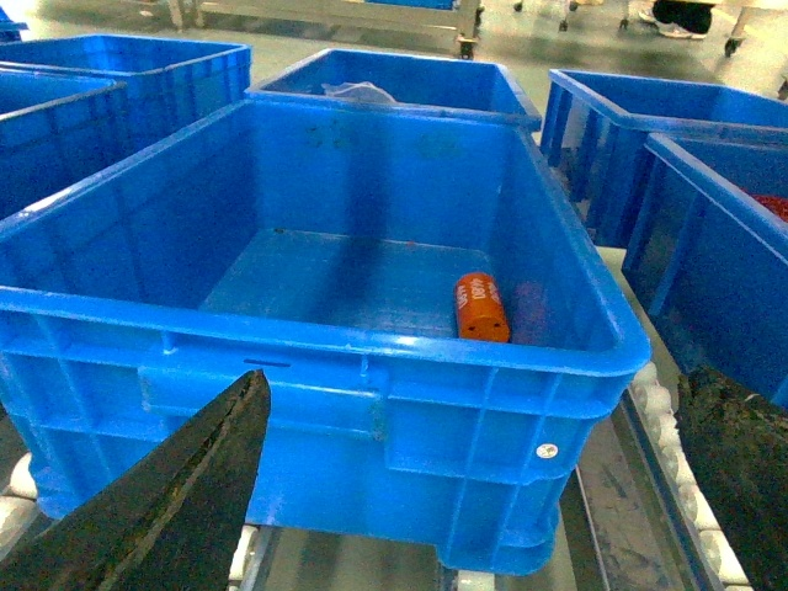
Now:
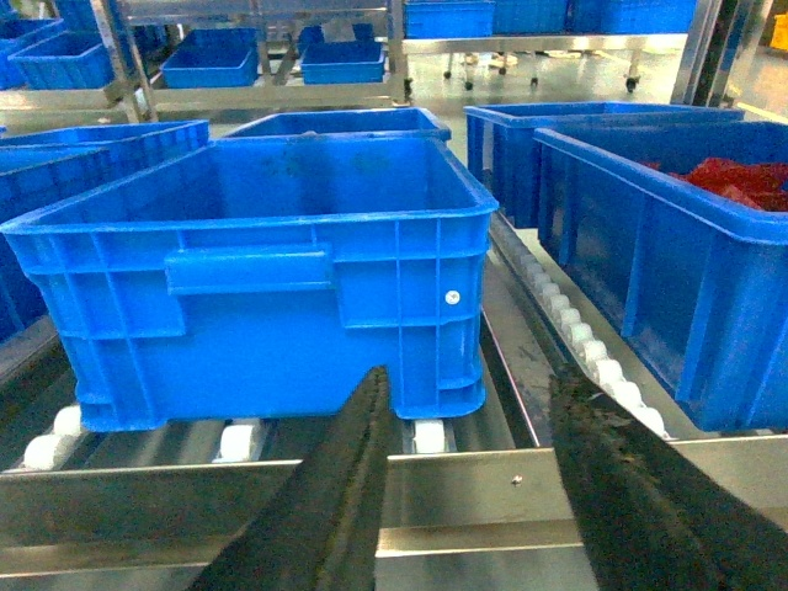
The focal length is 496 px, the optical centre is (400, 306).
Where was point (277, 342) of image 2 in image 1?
[293, 465]
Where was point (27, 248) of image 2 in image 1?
out of view
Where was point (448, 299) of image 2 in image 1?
[541, 452]
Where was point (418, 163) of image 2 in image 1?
[494, 156]
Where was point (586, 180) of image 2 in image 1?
[717, 230]
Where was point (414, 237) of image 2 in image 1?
[514, 384]
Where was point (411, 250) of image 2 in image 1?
[505, 397]
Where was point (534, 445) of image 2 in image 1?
out of view
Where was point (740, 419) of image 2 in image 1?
out of view
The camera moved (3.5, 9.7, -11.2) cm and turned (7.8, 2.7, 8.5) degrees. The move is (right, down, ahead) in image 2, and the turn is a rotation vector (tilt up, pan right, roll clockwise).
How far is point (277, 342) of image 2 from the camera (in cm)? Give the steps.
In image 1: (293, 465)
Lens distortion: small
With the camera's turn undone = (293, 465) rotated by (-7.8, -2.7, -8.5) degrees = (293, 563)
Shift in y = 563 − 342 = 221 px
Pixels from centre = 563 − 306 = 257 px
Depth = (focal length × move down − pixels from centre × move ahead) ÷ shift = (496 × 9.7 − 257 × (-11.2)) ÷ 221 = (4811.2 − (-2878.4)) ÷ 221 = 7689.6 ÷ 221 = 34.8 cm
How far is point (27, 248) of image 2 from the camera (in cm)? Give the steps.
In image 1: out of view, so can't triangulate
Depth by eye ≈ 31.4 cm
